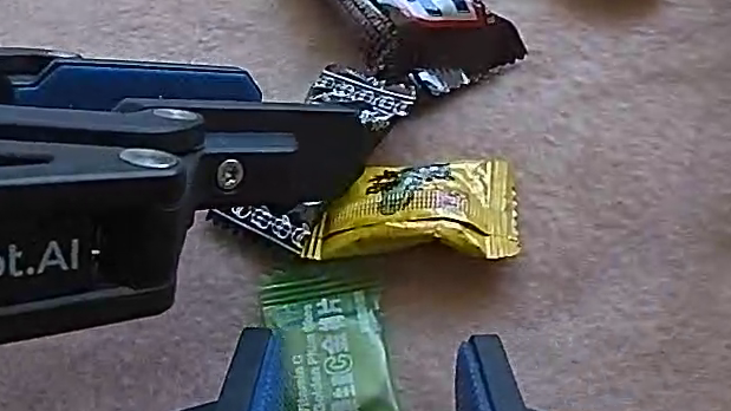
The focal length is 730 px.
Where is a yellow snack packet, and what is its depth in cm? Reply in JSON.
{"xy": [458, 204], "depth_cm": 14.9}
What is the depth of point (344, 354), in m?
0.138
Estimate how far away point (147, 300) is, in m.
0.084
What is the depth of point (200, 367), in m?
0.146
